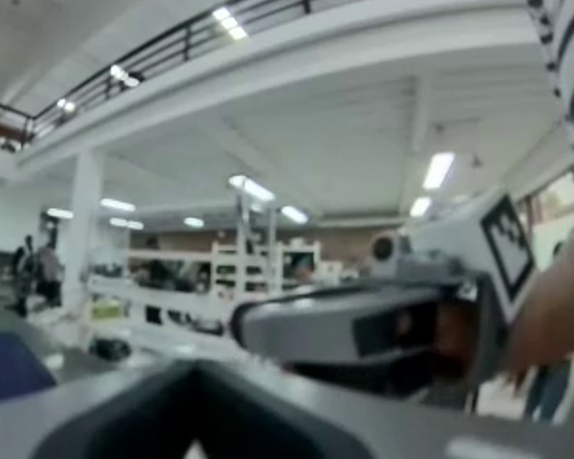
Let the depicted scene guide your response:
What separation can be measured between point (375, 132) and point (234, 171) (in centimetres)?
212.5

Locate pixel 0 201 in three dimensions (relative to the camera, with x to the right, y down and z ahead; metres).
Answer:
(-5.384, -0.513, 3.719)

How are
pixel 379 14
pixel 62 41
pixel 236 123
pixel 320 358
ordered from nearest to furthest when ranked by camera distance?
pixel 320 358, pixel 379 14, pixel 236 123, pixel 62 41

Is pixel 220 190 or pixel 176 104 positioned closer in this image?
pixel 176 104

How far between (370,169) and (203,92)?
111.38 inches

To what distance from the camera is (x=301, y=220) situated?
6766 mm

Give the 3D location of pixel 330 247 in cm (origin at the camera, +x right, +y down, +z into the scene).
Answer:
(102.7, 43.1, 713.8)

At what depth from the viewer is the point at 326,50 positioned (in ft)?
6.352

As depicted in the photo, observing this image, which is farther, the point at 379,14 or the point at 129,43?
the point at 129,43

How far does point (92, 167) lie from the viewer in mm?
2660

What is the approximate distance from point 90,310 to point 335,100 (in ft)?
11.104

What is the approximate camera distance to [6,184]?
3.822m

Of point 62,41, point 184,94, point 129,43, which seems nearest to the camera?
point 184,94

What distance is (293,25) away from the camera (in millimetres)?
1950

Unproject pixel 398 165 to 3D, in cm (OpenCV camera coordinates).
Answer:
(159.9, -87.6, 415.6)

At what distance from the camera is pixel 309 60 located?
196.5cm

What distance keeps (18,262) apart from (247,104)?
5386 millimetres

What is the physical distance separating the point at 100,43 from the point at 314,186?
5.511 m

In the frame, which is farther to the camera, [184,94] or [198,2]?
[198,2]

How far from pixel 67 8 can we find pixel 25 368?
252.93 inches

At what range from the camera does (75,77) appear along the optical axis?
5.446m

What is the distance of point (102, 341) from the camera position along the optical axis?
2.701 metres

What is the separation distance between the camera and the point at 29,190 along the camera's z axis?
4314mm
